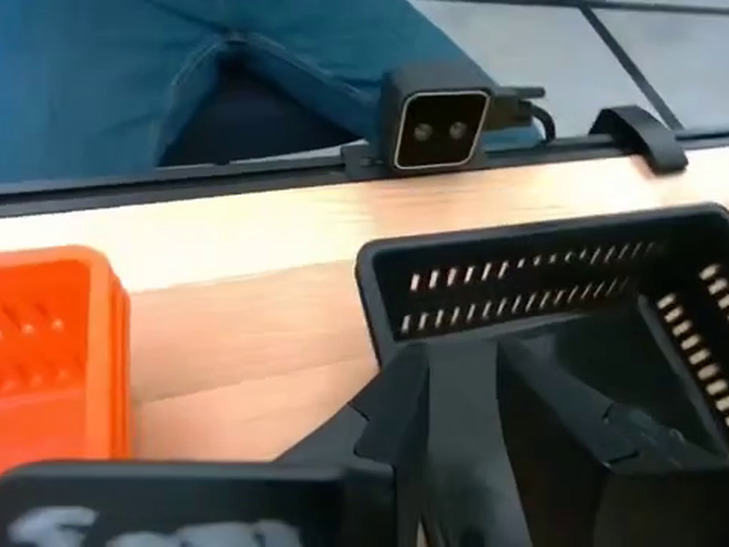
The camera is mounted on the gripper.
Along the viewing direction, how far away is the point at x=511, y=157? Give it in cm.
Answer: 27.2cm
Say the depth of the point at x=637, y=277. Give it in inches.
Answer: 8.2in
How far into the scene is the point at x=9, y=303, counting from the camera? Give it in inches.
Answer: 5.2in
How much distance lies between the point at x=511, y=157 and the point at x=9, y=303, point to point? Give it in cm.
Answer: 23.4cm
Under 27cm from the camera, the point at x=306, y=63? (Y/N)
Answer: N
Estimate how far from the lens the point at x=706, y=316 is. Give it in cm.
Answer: 18.8cm
